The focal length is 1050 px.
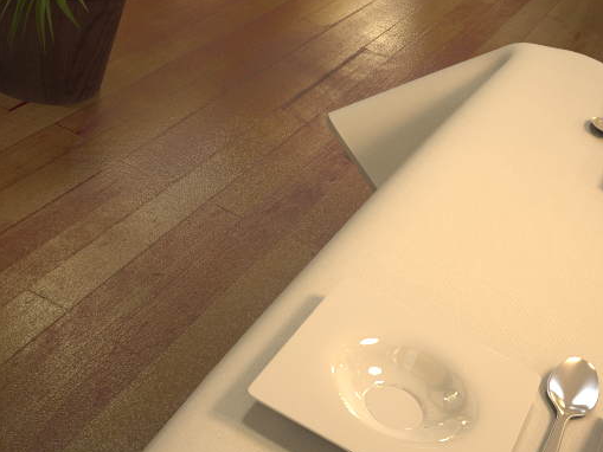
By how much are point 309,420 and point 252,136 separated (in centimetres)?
191

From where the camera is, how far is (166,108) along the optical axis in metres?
2.52

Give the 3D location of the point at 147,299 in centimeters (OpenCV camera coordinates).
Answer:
(-28, 13, 193)

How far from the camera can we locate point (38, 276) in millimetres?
1898

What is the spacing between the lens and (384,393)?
0.72m

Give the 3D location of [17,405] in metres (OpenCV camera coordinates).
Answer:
(-0.43, 0.27, 1.64)

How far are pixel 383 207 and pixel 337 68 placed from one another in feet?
6.90

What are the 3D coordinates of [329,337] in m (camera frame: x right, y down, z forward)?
(0.02, 0.08, 0.72)

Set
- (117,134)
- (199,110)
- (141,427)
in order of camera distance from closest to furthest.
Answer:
(141,427), (117,134), (199,110)

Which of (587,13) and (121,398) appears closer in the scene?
(121,398)

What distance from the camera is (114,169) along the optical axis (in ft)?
7.36

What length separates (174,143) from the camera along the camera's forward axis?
2.40m

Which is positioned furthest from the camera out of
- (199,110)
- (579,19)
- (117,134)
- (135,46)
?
(579,19)

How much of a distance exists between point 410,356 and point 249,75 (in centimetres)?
212

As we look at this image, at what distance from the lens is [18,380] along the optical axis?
1.68 meters

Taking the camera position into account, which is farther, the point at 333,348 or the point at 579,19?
the point at 579,19

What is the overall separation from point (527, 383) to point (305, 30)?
251 cm

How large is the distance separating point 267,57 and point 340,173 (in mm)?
574

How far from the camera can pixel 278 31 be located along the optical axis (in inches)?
121

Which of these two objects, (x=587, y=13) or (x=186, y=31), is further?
(x=587, y=13)

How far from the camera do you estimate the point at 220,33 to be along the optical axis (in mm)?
2956

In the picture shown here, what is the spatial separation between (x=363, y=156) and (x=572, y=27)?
8.99ft

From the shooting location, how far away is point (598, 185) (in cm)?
107
